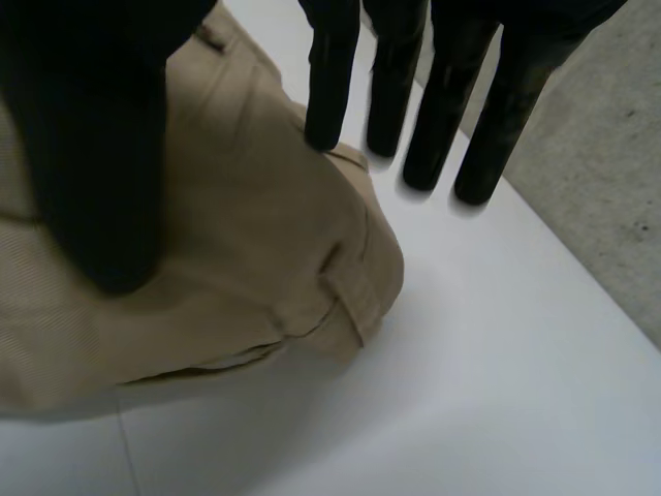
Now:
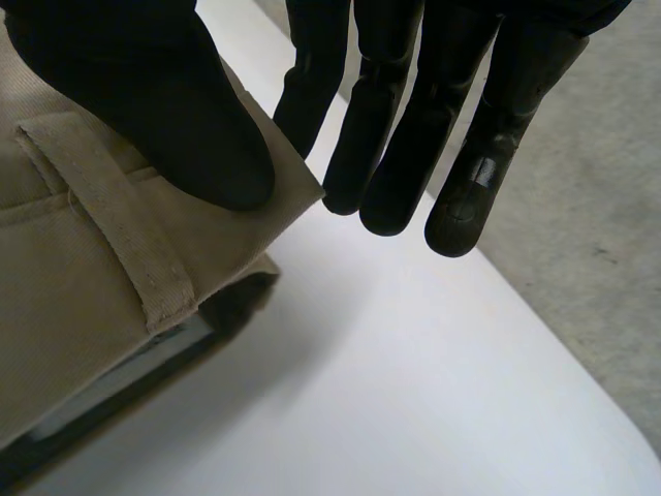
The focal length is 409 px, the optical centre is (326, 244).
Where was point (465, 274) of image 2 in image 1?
[640, 372]
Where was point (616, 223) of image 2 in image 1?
out of view
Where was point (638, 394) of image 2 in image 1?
out of view
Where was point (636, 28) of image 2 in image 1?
out of view
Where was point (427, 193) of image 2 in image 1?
[590, 276]
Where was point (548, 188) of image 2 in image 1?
out of view
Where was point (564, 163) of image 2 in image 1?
out of view
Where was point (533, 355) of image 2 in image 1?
out of view
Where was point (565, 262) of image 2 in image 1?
out of view
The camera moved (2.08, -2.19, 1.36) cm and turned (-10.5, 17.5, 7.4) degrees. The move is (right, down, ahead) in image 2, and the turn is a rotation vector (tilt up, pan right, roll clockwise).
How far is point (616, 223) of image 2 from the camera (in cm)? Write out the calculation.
Match in image 1: out of view, so can't triangulate
Estimated depth ~ 46.4 cm
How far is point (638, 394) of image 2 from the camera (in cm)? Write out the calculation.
Match in image 1: out of view, so can't triangulate
Estimated depth ~ 49.7 cm
